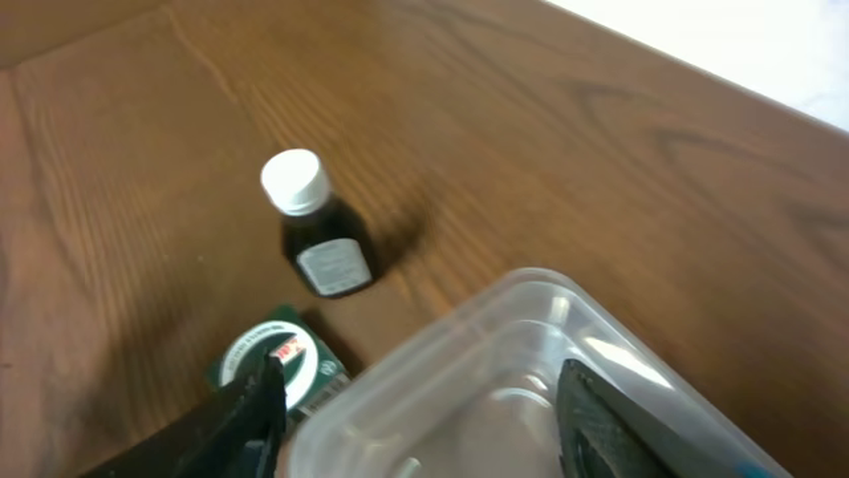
1. If this photo were rotated 180 degrees, would the green Zam-Buk box seen at (281,337) end up right of centre?
yes
2. If this photo were cropped to just its right half, would most of the green Zam-Buk box seen at (281,337) survive the crop?
no
